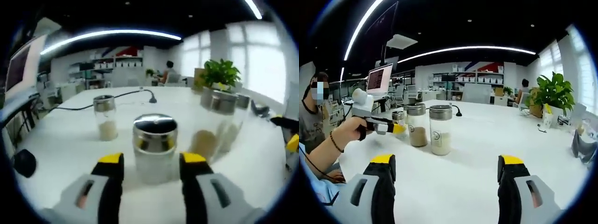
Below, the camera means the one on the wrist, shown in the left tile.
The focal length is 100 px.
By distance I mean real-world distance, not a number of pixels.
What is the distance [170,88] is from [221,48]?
240.3 cm

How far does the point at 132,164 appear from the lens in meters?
0.137

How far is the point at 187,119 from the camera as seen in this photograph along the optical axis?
30.6cm

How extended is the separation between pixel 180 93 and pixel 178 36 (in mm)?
3668

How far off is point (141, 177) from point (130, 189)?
0.025 metres

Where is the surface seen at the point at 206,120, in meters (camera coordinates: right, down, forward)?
(0.069, 0.012, 0.109)

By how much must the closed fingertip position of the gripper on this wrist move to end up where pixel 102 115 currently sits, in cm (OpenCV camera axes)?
(-9.0, -4.1, 4.2)

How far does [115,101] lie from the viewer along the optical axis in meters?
0.465

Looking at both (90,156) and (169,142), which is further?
(90,156)

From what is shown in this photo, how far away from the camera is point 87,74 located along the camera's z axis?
2864 millimetres

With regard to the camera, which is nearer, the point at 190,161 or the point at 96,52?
the point at 190,161

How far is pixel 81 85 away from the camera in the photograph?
296.0 centimetres

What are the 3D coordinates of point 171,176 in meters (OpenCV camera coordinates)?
(0.028, 0.097, 0.119)

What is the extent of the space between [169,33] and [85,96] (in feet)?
13.590

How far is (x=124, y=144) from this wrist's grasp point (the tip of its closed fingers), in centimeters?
7.9

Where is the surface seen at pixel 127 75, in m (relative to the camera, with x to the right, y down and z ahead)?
(-0.356, -0.515, 1.327)

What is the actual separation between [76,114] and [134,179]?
333mm

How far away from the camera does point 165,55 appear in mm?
4746

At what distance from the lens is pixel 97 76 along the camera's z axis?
4.196m

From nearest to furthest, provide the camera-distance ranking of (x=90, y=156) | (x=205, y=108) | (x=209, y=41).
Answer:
(x=205, y=108) → (x=90, y=156) → (x=209, y=41)

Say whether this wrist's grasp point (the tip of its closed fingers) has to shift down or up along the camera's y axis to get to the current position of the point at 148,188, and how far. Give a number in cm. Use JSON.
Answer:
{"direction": "down", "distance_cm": 5.3}

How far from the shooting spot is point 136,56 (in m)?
4.357

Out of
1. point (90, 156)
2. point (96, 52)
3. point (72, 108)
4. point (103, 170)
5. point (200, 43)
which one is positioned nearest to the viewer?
point (103, 170)

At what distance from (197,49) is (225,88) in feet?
10.035

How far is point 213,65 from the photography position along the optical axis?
64.6 centimetres

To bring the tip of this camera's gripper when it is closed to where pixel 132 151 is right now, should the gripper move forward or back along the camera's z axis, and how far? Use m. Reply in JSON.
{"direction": "forward", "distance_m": 0.043}

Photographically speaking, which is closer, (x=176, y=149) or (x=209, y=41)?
(x=176, y=149)
